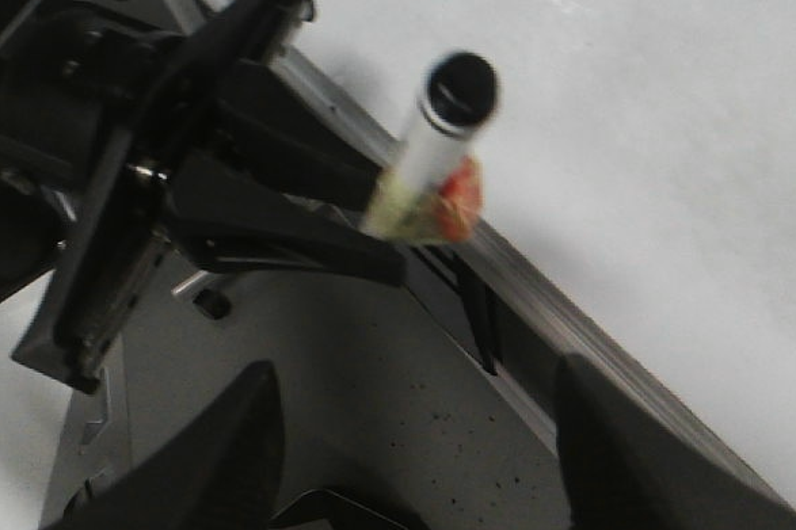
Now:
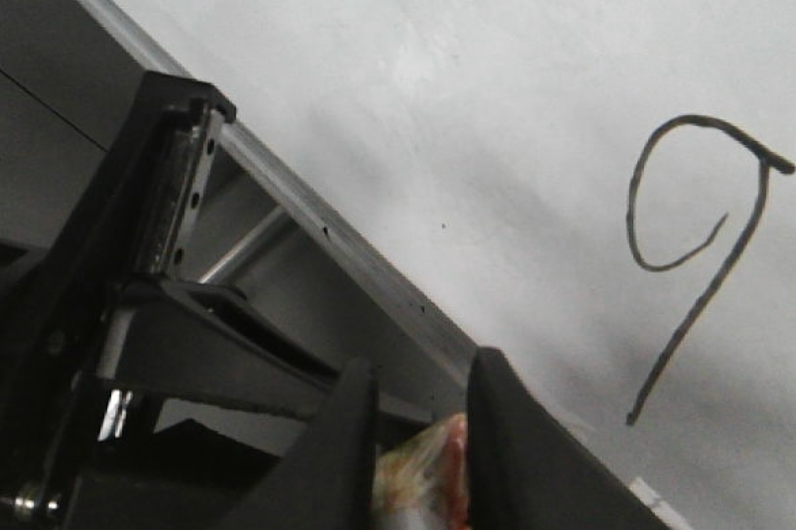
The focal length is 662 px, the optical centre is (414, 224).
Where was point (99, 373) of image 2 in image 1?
moved
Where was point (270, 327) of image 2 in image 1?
moved
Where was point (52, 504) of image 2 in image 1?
moved
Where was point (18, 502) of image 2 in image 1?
moved
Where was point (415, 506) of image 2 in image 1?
moved
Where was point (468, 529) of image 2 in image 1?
on the gripper
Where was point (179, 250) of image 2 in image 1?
moved
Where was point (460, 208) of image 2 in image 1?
hidden
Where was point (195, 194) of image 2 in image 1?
moved
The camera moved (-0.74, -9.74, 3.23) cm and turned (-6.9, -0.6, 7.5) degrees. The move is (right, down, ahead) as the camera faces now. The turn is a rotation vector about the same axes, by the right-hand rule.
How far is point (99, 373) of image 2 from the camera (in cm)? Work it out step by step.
Match in image 1: it moved, so can't triangulate
Depth by eye ~ 14.8 cm
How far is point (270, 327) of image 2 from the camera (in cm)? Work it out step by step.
Match in image 1: it moved, so can't triangulate
Depth by eye ~ 18.2 cm
